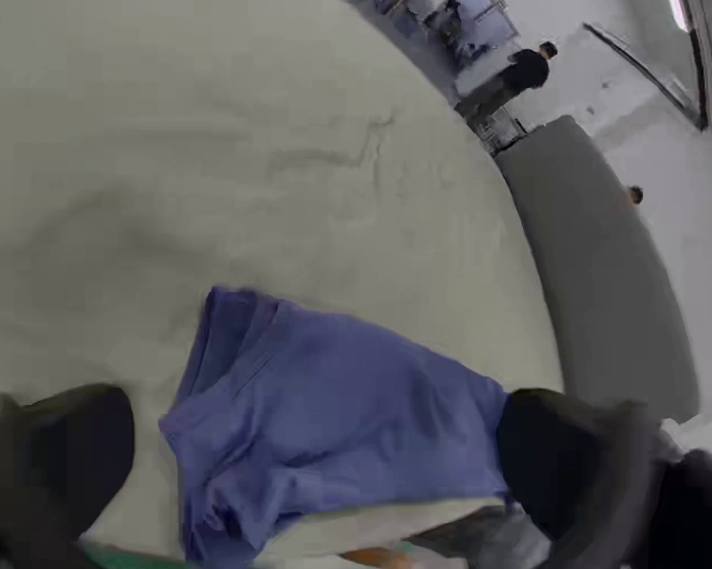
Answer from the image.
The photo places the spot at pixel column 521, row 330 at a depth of 78 cm.
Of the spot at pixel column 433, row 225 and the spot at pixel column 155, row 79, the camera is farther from the spot at pixel column 433, row 225.
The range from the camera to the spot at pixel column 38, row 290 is 12 cm.
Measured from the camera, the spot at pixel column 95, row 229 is 16 cm away.
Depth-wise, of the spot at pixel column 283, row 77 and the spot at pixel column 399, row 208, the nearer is the spot at pixel column 283, row 77.
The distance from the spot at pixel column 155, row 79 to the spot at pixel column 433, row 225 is 47 cm.
